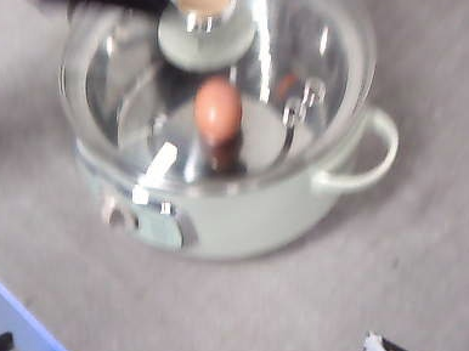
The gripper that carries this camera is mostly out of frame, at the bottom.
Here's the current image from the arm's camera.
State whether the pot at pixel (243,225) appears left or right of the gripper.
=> right
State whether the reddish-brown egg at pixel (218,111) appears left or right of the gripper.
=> right
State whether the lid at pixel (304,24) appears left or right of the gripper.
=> right
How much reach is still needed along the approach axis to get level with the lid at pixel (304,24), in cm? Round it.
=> about 36cm
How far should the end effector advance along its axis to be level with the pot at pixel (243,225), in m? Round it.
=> about 0.27m
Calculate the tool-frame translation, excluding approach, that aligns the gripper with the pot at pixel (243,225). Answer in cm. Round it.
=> right 4cm / down 7cm
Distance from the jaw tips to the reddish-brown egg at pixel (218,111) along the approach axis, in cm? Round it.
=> about 35cm
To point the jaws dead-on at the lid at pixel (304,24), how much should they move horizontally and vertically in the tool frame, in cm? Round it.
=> right 9cm / up 7cm
